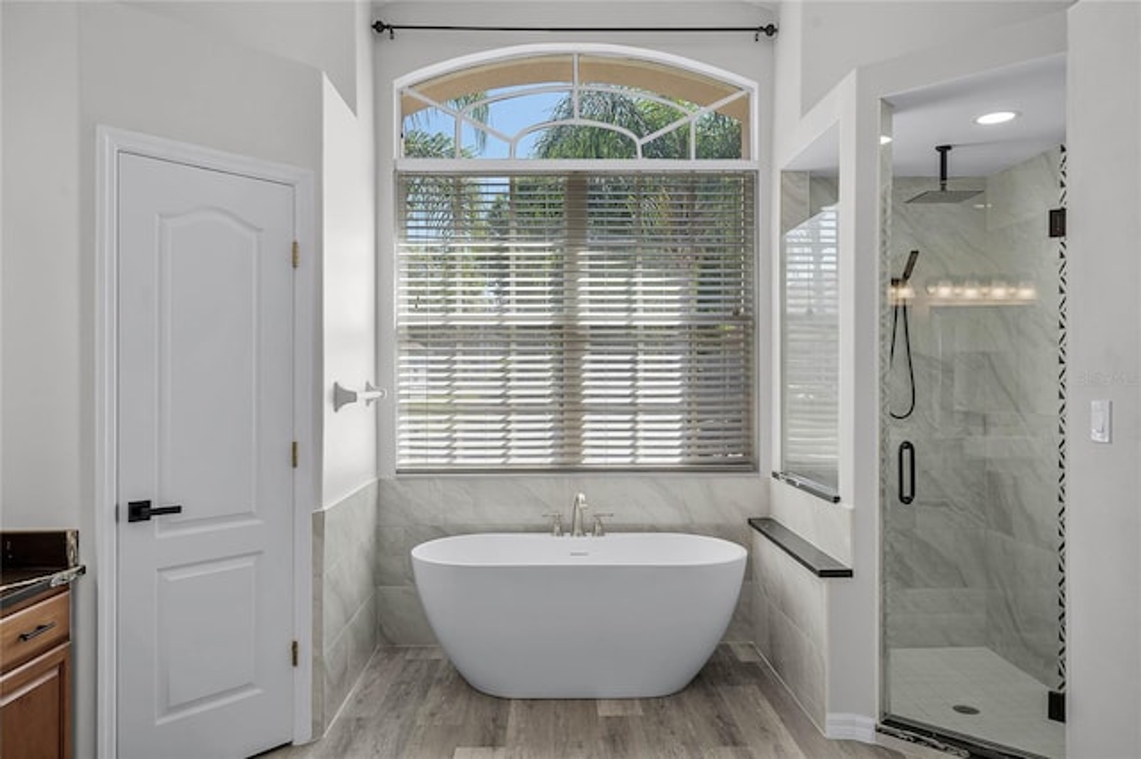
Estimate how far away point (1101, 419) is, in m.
2.07
